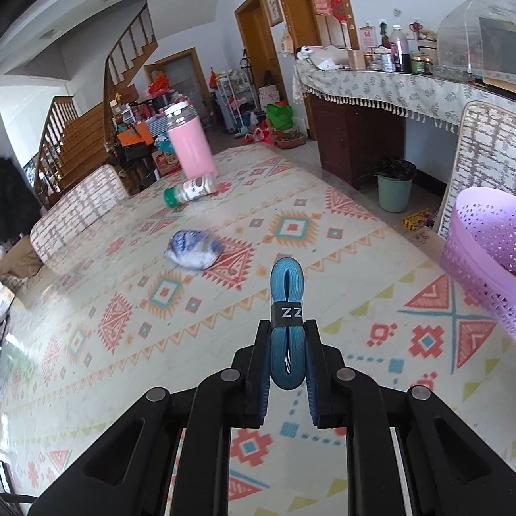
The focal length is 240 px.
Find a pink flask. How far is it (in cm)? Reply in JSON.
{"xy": [190, 145], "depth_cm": 41.1}
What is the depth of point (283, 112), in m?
2.507
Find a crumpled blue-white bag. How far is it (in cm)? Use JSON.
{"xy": [194, 251], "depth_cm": 28.7}
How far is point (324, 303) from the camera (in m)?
0.229
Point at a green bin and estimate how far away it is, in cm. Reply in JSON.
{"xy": [395, 191], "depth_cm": 132.8}
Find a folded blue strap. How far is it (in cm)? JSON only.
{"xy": [286, 318], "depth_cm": 11.1}
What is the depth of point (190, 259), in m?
0.287
